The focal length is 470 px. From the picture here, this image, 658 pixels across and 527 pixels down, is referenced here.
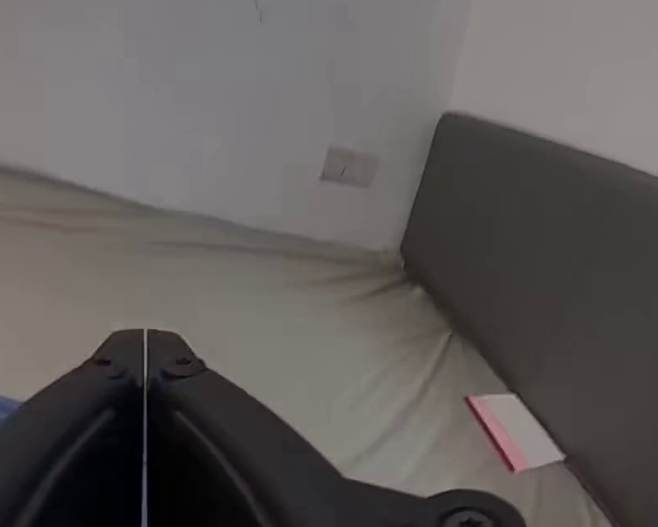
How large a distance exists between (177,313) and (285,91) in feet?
2.489

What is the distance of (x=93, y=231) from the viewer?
1.060m

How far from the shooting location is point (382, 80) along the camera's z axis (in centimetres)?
138.9

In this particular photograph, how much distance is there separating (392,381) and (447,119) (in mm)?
845

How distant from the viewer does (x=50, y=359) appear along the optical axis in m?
0.634

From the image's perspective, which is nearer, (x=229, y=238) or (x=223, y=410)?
(x=223, y=410)

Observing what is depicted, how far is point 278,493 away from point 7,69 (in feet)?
4.763

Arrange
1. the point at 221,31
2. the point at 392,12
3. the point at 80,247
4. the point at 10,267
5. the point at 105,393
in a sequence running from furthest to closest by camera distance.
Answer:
the point at 392,12
the point at 221,31
the point at 80,247
the point at 10,267
the point at 105,393

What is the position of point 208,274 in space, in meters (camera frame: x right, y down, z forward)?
(-0.281, 0.029, 1.091)

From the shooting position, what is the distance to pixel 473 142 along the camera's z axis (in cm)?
128.4

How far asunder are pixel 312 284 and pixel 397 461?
582 mm

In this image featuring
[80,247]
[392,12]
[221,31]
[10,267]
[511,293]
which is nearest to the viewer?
[10,267]

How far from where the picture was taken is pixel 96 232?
105.7 centimetres

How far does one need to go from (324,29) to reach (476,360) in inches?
38.79

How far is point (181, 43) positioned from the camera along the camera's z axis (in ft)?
3.828

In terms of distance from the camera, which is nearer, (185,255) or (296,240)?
(185,255)

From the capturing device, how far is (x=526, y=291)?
103.9 cm

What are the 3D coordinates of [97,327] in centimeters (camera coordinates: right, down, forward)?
(-39.2, 12.7, 75.5)

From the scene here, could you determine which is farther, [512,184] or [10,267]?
[512,184]

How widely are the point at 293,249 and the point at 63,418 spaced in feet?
4.379

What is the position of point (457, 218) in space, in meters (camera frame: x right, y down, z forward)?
(0.365, -0.108, 1.324)

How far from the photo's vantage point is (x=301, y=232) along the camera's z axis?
1.525 m

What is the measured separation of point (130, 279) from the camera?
935 mm
